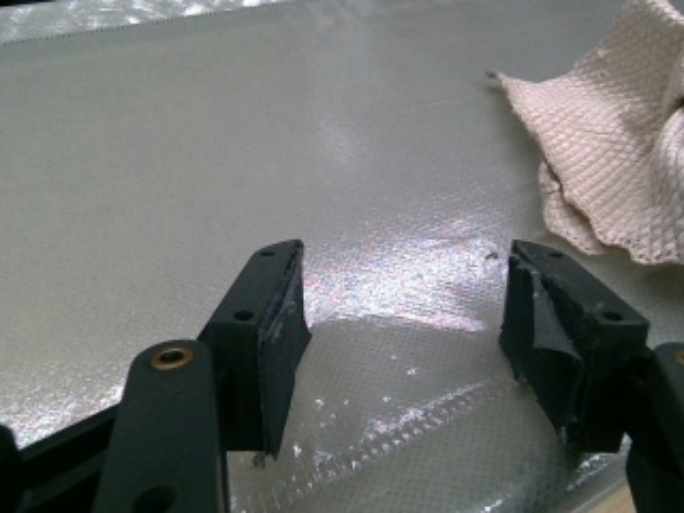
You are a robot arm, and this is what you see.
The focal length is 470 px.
The camera sees the spot at pixel <336, 120> at a depth of 22.7 cm.
The 3D distance between the spot at pixel <464, 460> and the spot at pixel <567, 492> comes to 2.1 cm.
The spot at pixel <569, 385> sits 7.4 cm from the camera.
The spot at pixel <464, 460> sits 9.7 cm from the camera.
The depth of the spot at pixel <214, 272> exceeds that of the spot at pixel <567, 492> by 6.3 cm.
